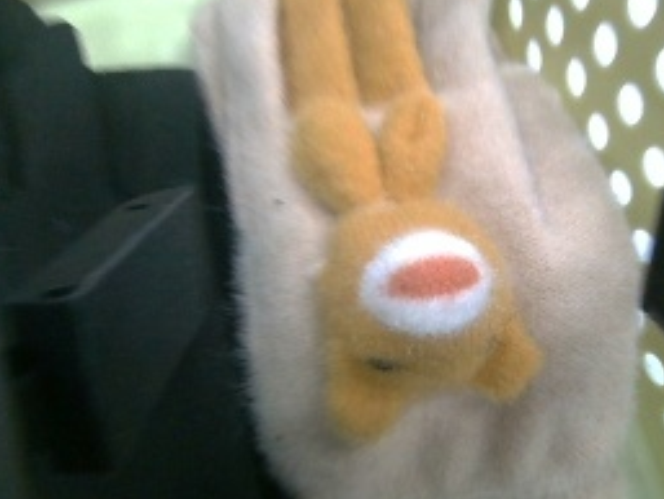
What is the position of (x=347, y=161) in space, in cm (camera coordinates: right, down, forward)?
(0.4, -2.2, 14.3)

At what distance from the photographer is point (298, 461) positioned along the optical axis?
0.412ft

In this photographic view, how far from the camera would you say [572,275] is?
0.416ft

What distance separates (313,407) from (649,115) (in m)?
0.101

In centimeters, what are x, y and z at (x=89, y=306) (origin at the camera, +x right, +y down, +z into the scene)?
(-3.0, 0.7, 7.4)

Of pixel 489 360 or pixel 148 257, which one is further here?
pixel 489 360

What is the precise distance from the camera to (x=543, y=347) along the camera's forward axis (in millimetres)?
125

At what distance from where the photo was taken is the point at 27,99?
5.99 inches

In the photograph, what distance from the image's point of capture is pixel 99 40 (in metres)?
0.179

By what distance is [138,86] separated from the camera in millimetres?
154

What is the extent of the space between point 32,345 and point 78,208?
0.252 ft

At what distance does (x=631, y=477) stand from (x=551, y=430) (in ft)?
0.168

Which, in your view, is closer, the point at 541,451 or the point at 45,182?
the point at 541,451

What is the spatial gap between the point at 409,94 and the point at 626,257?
0.073 meters

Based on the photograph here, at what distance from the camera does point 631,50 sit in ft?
0.391

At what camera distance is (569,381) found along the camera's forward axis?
12.3 centimetres

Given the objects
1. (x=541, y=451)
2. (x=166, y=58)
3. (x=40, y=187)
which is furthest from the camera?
(x=166, y=58)

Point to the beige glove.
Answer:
[437,440]
